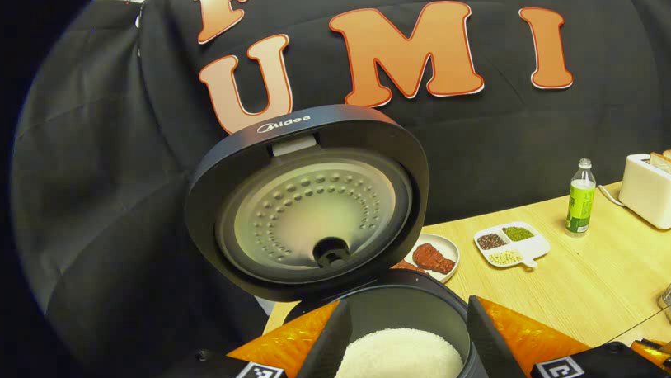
| estimated 3D distance, the point at (204, 48) to the rice cooker at (400, 355) | 41.7 in |
| straight-line distance the point at (556, 21) to the point at (211, 284) | 59.8 in |
| sensor-to-rice cooker at (400, 355) distance | 11.6 in |
| direct distance the point at (252, 268)–the point at (456, 185) | 23.0 in |
| farther from lens, the point at (204, 48) or the point at (456, 317) | the point at (204, 48) |
| the point at (461, 82) observed depth | 21.4 in |
| farthest of the point at (252, 268) and the point at (556, 21) | the point at (556, 21) |
